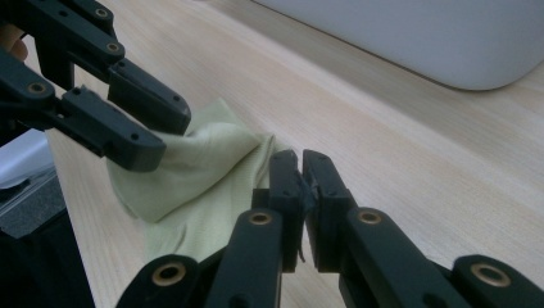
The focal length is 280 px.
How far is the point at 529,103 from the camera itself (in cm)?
15.5

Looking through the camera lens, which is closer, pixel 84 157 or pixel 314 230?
pixel 314 230

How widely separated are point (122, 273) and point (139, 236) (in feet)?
0.07

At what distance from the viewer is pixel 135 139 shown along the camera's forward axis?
109 millimetres

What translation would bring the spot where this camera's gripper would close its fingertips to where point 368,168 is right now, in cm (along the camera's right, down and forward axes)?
(4.6, 0.2, 4.4)

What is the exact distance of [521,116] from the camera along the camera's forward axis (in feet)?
0.50

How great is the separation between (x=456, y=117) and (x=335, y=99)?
0.236ft

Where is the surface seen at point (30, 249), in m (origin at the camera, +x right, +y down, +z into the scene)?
(-0.260, 0.103, 0.298)

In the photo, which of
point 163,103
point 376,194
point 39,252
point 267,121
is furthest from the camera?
point 39,252

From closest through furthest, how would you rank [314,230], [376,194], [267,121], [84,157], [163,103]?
[314,230]
[163,103]
[376,194]
[267,121]
[84,157]

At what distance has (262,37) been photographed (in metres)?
0.25

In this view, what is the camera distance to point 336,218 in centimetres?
7.0

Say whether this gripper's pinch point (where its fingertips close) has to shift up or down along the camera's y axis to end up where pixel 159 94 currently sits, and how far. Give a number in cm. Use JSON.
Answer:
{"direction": "up", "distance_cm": 3.3}

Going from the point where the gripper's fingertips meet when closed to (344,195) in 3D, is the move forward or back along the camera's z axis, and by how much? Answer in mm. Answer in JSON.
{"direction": "back", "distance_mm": 42}

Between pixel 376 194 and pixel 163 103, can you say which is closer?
pixel 163 103

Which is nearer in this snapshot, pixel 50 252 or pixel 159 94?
pixel 159 94

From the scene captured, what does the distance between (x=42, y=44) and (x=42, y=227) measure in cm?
40.4

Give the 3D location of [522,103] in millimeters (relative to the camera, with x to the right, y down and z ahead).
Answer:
(141, -28, 155)

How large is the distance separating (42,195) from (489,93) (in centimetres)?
141.6

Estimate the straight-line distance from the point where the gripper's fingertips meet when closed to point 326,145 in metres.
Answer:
0.07

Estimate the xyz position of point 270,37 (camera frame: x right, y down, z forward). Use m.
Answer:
(-0.001, -0.104, 0.250)

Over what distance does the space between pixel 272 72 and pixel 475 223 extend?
16.5 centimetres

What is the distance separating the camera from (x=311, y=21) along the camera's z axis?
0.758 feet

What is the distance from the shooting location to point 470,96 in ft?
0.54

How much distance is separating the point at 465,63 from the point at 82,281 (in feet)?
1.17

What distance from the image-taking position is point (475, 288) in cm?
4.8

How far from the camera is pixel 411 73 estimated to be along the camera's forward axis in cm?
18.7
